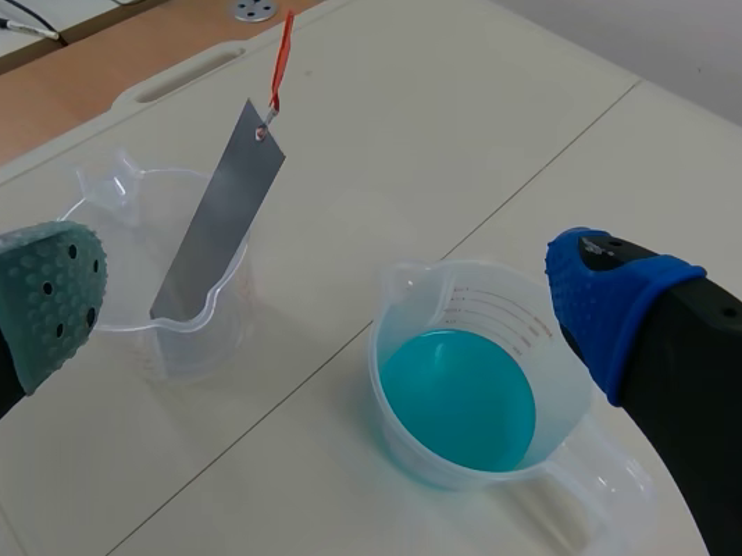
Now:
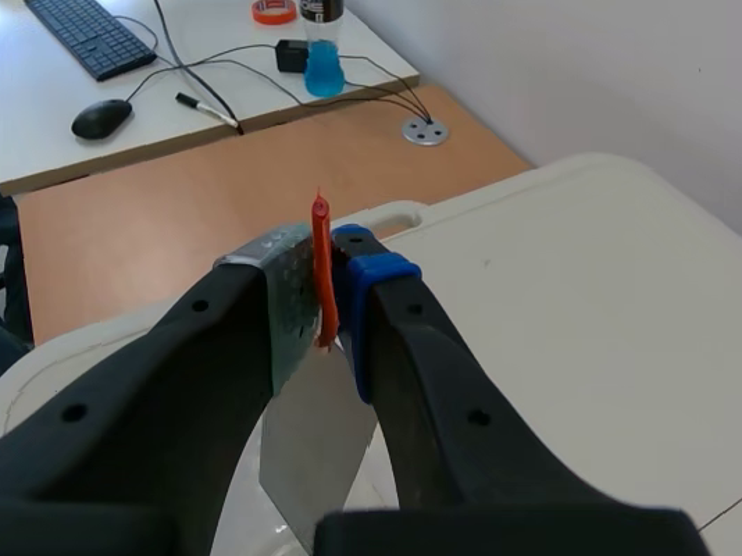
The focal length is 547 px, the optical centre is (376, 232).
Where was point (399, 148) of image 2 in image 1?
[231, 28]
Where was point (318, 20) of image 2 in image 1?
out of view
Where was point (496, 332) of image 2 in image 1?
[324, 122]
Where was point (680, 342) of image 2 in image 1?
[475, 98]
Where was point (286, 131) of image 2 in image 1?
[113, 33]
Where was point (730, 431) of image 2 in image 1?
[516, 149]
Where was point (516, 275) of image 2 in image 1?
[335, 77]
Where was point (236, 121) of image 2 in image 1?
[56, 33]
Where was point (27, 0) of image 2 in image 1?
out of view
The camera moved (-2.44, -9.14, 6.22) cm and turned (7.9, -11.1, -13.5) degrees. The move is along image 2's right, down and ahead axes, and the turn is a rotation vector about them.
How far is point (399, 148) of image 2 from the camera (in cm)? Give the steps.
Same point in image 1: (231, 28)
Lens distortion: small
With the camera's turn undone = (231, 28) rotated by (-7.9, 11.1, 13.5) degrees = (382, 99)
Shift in y = 99 - 148 = -49 px
Pixels from centre = 99 - 232 = -133 px
Depth = (focal length * move down - pixels from centre * move ahead) / shift = (547 * (-9.14) - (-133) * 6.22) / (-49) = (-4999.58 - (-827.26)) / (-49) = -4172.32 / (-49) = 85.1 cm
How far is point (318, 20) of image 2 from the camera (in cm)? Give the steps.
Same point in image 1: out of view, so can't triangulate
Depth: about 83.2 cm
